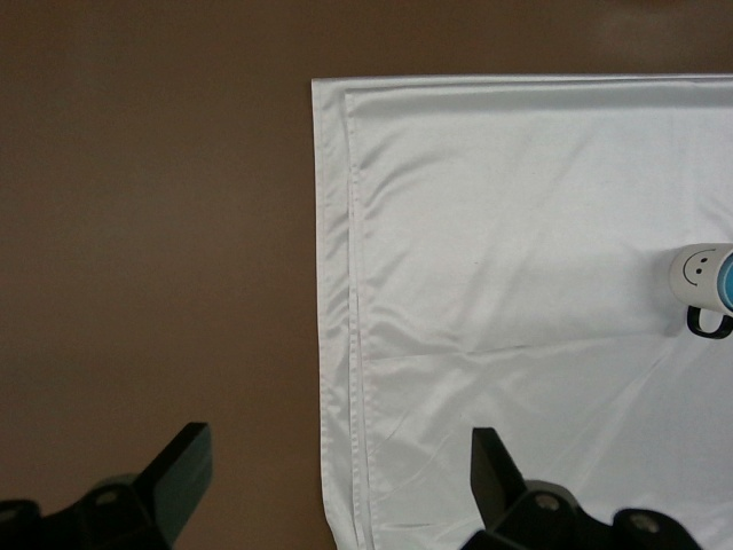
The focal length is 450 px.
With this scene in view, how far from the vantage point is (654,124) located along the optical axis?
589mm

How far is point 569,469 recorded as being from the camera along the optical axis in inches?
24.81

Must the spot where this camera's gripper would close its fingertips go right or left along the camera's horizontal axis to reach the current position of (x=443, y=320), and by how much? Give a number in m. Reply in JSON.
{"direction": "right", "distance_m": 0.111}

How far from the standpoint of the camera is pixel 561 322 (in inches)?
24.03

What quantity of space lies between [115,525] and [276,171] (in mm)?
528

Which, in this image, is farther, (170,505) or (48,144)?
(48,144)

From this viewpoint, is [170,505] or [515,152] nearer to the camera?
[170,505]

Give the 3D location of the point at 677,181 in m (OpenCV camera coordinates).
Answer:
(0.417, -0.134, 0.597)

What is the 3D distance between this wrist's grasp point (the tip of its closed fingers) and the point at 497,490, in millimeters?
65

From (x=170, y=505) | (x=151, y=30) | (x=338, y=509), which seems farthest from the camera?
(x=338, y=509)

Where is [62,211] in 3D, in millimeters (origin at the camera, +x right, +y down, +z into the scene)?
(-404, -90, 577)

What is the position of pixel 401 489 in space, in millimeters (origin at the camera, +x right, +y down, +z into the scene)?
(44, 297, 625)

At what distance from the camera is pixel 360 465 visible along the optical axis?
61.9 cm

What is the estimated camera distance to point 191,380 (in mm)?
604

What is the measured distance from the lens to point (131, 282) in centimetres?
58.9

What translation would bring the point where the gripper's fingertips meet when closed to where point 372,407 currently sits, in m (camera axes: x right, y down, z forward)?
(0.014, 0.114, 0.449)

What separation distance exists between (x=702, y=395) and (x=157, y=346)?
30.12 inches

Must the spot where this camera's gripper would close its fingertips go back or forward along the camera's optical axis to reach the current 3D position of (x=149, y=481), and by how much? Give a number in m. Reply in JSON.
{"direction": "back", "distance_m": 0.049}

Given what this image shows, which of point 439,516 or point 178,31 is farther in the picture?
point 439,516

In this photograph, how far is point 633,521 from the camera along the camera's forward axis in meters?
0.096

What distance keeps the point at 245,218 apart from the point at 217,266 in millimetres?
75

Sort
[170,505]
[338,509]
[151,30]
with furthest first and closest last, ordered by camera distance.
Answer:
[338,509]
[151,30]
[170,505]

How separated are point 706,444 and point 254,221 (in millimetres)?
709

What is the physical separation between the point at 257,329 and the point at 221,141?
25.2cm

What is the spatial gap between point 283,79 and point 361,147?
5.19 inches

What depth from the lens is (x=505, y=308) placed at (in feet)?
1.989

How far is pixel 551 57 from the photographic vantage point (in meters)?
0.577
